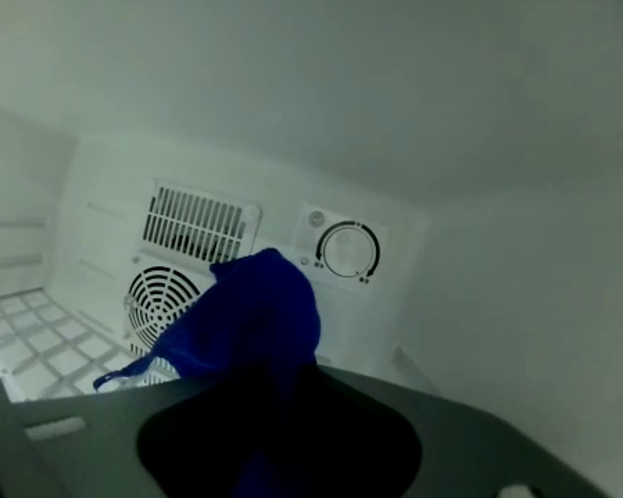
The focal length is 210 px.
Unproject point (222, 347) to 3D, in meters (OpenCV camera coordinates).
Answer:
(-0.044, 0.050, 0.093)

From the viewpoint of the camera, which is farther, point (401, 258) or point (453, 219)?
point (401, 258)

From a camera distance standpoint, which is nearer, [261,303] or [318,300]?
[261,303]

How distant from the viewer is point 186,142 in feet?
0.444

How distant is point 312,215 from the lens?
148mm

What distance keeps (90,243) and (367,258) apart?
0.251 metres

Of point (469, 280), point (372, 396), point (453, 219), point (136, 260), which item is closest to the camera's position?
point (372, 396)

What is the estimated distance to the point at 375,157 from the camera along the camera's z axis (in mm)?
100

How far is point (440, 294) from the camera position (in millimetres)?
112

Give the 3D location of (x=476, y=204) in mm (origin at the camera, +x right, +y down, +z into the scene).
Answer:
(84, -23, 94)

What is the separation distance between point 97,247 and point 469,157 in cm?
27.4

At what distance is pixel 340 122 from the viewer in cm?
8.1

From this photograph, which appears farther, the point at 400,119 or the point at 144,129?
the point at 144,129

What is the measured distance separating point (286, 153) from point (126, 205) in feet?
0.480

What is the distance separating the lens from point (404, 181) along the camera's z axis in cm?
11.2

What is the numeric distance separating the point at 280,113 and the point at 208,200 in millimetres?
92

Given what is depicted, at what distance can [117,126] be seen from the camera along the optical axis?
0.118 metres

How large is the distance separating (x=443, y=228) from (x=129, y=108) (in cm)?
21.6

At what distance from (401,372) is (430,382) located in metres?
0.028

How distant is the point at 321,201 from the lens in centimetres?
14.7

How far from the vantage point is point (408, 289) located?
0.142 m

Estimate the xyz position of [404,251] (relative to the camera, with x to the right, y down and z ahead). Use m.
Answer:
(0.067, 0.002, 0.147)

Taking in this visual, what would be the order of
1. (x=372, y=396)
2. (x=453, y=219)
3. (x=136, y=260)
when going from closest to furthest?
(x=372, y=396), (x=453, y=219), (x=136, y=260)
